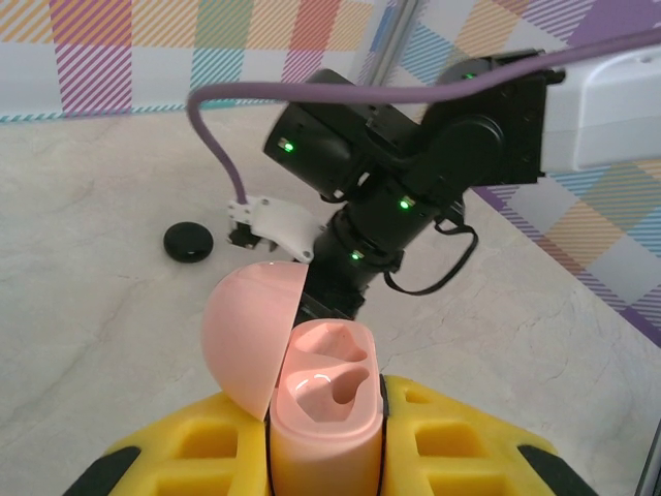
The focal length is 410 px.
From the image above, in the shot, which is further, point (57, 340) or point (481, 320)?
point (481, 320)

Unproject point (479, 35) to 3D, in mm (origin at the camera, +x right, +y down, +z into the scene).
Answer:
(279, -384, 722)

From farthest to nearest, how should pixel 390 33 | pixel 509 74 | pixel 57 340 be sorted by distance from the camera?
pixel 390 33 → pixel 57 340 → pixel 509 74

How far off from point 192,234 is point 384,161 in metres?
0.244

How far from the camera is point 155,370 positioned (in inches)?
12.98

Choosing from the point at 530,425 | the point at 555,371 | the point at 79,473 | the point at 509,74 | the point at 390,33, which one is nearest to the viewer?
the point at 509,74

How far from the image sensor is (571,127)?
0.205 m

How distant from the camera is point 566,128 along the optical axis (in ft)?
0.674

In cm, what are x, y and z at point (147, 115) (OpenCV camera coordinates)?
(-24.8, -18.8, 56.4)

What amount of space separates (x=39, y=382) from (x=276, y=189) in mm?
340

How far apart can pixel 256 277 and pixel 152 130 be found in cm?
54.2

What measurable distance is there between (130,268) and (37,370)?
0.384ft

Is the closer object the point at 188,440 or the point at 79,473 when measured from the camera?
the point at 188,440

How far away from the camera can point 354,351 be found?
93 mm

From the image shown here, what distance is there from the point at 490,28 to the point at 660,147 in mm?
619

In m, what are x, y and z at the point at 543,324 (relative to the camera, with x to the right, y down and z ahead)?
(0.292, 0.101, 0.537)

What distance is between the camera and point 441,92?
0.210 metres

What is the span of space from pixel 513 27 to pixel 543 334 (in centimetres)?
51.2

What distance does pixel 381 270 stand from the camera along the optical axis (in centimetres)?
30.9

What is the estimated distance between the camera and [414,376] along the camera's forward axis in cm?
41.0

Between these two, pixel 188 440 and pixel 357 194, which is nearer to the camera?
pixel 188 440

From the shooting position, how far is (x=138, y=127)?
0.538 m

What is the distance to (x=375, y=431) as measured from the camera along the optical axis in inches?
2.57
